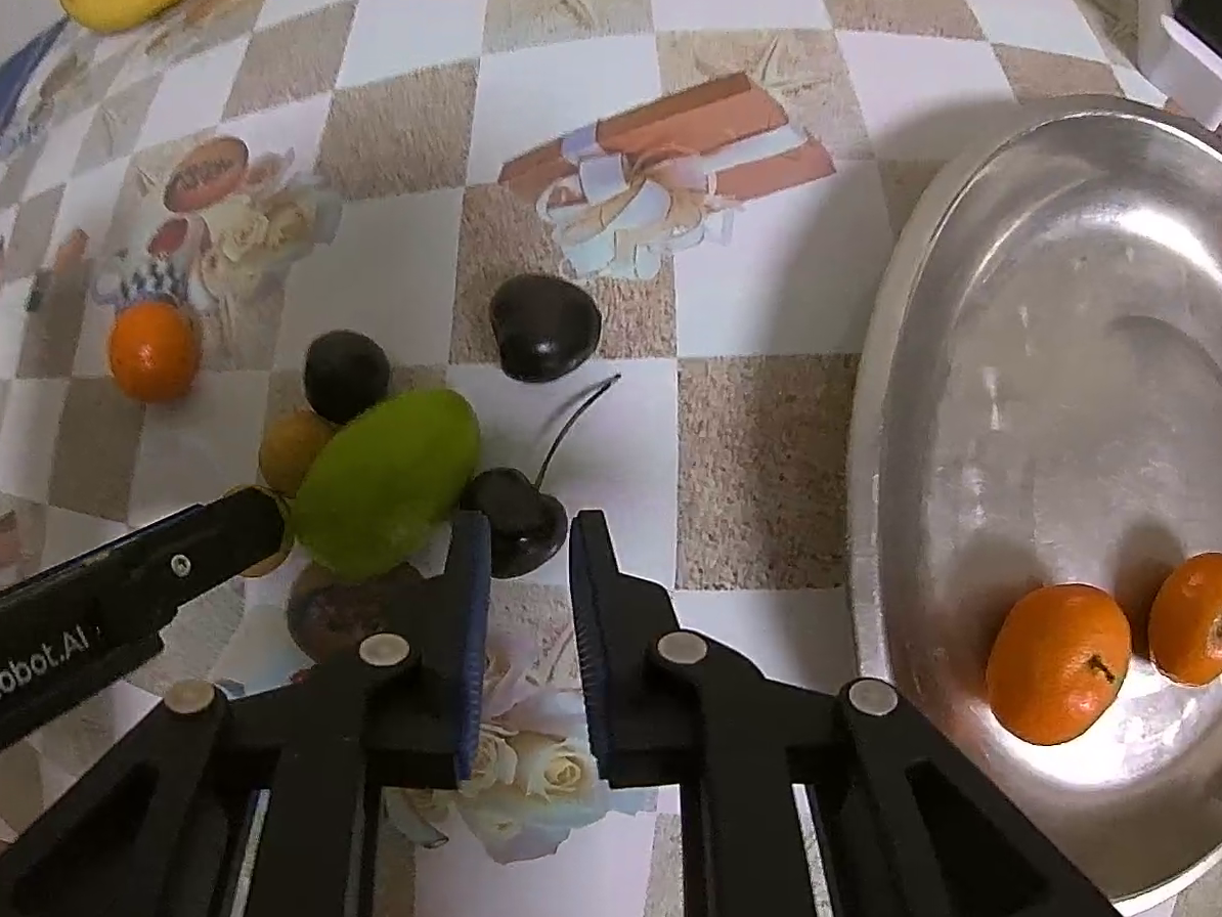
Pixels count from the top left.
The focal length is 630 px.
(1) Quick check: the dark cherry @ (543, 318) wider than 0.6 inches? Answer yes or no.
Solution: Yes.
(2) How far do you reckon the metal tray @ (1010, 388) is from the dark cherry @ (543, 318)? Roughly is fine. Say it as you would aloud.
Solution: Five inches.
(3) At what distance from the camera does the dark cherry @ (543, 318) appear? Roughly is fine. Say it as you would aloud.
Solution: Six inches.
